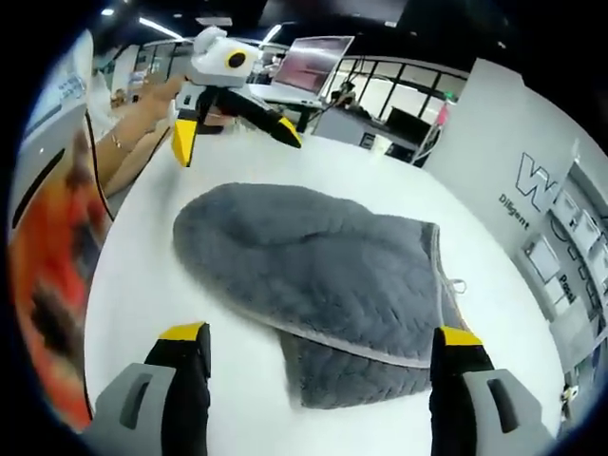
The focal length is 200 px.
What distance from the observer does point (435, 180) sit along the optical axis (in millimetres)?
914

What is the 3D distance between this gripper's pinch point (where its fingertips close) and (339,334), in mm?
30

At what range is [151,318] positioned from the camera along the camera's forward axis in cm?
12.0

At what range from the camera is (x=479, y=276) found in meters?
0.350

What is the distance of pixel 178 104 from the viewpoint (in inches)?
5.27

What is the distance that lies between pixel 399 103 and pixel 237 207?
14.759 ft

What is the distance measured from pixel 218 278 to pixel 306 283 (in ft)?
0.276

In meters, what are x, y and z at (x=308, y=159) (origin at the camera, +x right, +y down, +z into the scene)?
(-0.017, -0.190, 0.469)

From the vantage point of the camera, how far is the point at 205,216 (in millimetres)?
187

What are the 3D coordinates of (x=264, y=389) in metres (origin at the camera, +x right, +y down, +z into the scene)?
(-0.039, 0.118, 0.118)

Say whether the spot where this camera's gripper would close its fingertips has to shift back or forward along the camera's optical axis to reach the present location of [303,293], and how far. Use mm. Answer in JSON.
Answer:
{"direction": "forward", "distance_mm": 45}

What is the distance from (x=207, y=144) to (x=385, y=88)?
4.779m

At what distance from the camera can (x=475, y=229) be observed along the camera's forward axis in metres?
0.605

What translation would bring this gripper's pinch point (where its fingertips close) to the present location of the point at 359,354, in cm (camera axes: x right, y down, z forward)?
(2.4, 3.9, 0.9)

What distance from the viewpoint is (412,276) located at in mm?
238

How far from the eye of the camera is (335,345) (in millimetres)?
139

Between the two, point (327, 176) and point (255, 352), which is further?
point (327, 176)

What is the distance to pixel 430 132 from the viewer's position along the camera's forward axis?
207.7cm

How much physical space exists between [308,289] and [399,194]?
433 mm

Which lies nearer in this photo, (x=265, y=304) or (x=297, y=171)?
(x=265, y=304)

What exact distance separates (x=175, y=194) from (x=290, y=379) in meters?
0.277

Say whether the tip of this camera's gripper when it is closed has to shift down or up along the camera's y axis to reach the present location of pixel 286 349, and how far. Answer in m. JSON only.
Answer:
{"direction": "down", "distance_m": 0.041}

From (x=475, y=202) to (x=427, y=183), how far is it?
1.949 m

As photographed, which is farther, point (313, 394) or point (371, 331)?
point (371, 331)

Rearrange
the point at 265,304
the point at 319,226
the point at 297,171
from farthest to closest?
1. the point at 297,171
2. the point at 319,226
3. the point at 265,304

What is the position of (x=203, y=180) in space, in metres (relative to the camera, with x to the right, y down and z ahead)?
(-0.180, -0.089, 0.279)

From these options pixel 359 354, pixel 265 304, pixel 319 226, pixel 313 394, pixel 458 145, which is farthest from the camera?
pixel 458 145
